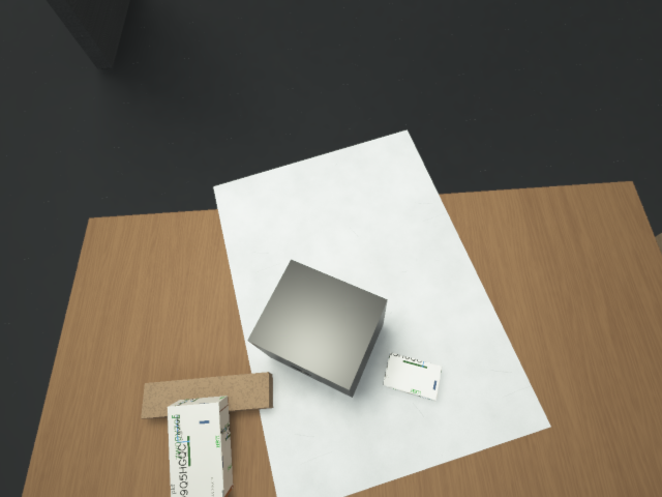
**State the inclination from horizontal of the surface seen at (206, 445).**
16°

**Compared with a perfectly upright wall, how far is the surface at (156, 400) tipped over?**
90°

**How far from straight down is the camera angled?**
24°

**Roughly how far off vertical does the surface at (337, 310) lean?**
90°

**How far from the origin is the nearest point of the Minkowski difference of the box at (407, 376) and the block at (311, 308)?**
1.7 cm

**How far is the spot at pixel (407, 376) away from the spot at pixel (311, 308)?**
12.3 cm

